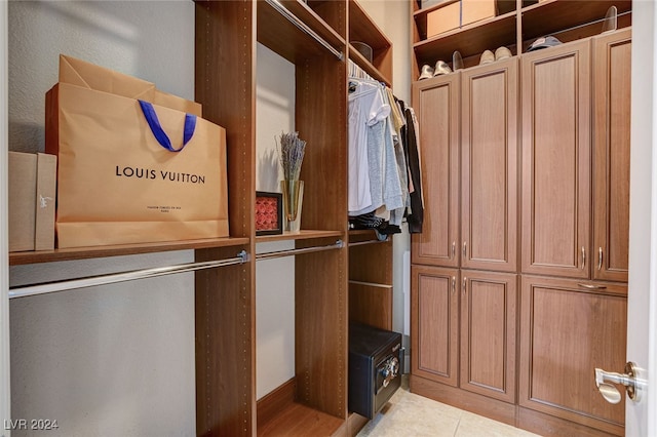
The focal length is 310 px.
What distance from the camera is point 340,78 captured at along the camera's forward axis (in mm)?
1689

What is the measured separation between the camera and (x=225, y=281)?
48.1 inches

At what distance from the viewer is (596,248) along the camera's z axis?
1.70 m

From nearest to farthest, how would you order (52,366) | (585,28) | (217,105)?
(52,366)
(217,105)
(585,28)

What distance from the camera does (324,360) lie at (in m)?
1.78

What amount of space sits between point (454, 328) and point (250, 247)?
1.63 metres

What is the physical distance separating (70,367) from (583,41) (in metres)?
2.77

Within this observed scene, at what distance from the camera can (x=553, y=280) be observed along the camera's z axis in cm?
182

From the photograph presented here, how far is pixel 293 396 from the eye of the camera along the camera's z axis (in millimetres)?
1877

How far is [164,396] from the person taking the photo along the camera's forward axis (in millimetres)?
1243

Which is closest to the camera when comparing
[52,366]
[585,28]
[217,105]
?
[52,366]

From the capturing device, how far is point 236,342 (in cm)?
118

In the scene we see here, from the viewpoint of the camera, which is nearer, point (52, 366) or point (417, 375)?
point (52, 366)

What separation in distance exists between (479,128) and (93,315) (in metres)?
2.23

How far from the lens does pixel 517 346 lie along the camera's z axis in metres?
1.92

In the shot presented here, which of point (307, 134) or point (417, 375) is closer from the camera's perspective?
point (307, 134)

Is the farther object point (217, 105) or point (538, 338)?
point (538, 338)

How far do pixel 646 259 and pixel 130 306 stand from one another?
1.46m

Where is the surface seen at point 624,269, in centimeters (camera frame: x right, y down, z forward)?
(154, 26, 163)

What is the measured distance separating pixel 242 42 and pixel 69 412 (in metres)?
1.37

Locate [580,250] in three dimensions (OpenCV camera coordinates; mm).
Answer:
(1405, 180, 1744)

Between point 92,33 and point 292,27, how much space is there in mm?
811

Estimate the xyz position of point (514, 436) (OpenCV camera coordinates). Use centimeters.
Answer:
(109, 128, 183)
